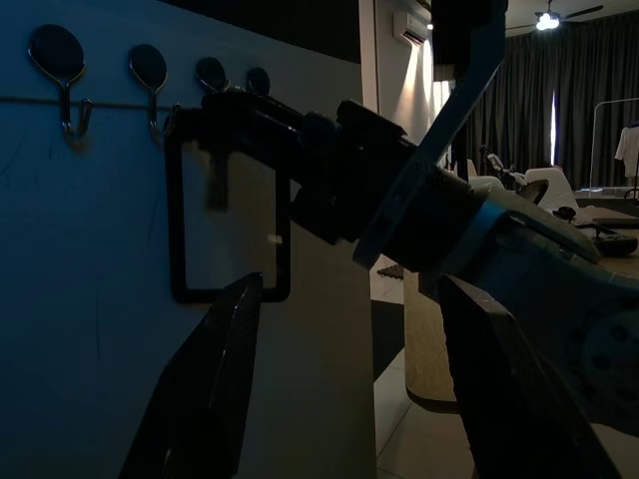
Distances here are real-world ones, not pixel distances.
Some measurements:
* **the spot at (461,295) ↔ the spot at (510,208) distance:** 7.7 centimetres
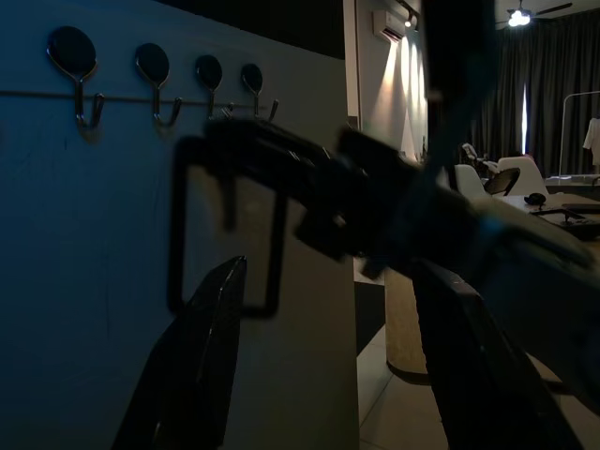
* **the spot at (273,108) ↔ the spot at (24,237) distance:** 19.4 centimetres
